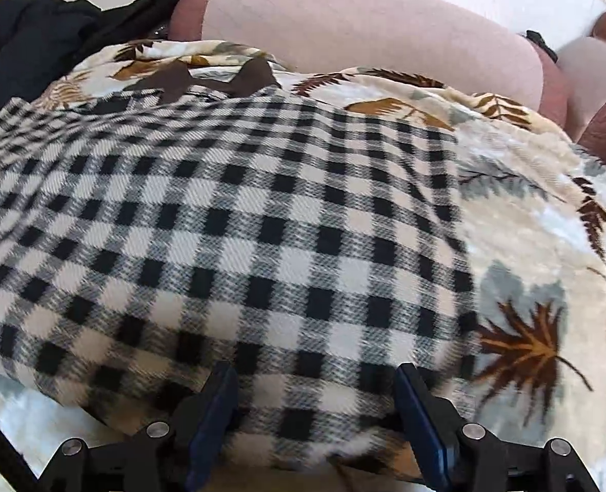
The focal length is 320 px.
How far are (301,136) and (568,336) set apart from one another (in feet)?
0.756

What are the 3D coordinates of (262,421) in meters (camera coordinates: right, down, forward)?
(-0.016, 0.063, 0.101)

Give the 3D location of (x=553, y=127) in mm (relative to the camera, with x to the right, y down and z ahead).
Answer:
(448, -235, 406)

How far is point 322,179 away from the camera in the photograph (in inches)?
6.86

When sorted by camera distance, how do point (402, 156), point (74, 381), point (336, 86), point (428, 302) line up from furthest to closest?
1. point (336, 86)
2. point (402, 156)
3. point (428, 302)
4. point (74, 381)

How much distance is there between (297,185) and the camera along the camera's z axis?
166mm

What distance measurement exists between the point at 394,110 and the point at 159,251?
340 millimetres

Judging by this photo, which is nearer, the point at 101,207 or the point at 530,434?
the point at 530,434

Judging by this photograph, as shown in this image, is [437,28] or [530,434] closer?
[530,434]

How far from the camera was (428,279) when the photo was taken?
148mm

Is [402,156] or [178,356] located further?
[402,156]

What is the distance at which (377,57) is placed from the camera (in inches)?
17.80

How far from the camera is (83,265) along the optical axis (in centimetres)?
12.5

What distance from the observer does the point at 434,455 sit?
2.48 inches

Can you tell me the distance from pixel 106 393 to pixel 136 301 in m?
0.042

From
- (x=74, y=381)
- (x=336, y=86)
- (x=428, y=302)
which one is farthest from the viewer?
(x=336, y=86)

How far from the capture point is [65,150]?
159mm

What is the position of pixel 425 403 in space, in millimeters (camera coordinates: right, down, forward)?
(37, 47, 82)

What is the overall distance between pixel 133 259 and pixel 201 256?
34 mm

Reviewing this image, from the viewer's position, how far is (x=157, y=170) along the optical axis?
0.160m

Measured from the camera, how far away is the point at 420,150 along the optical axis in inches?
8.91

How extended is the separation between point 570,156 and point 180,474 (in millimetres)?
580

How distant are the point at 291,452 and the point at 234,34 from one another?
591mm
